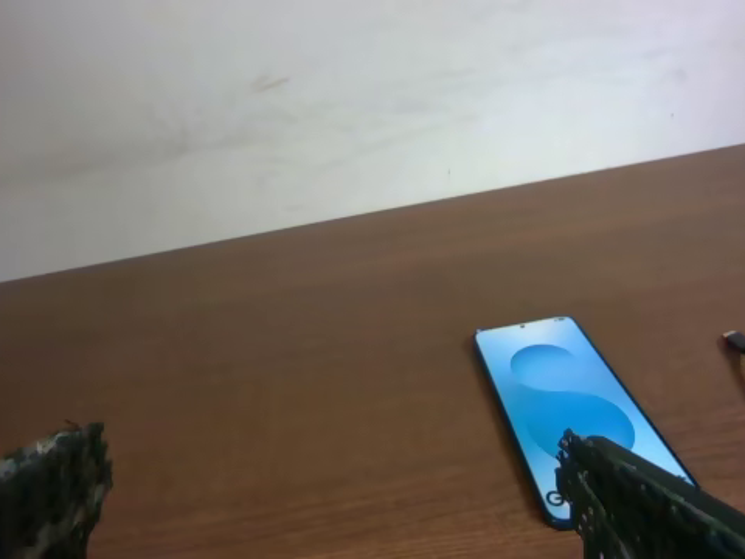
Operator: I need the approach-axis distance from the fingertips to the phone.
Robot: 18.1 centimeters
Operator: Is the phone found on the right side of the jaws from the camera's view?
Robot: yep
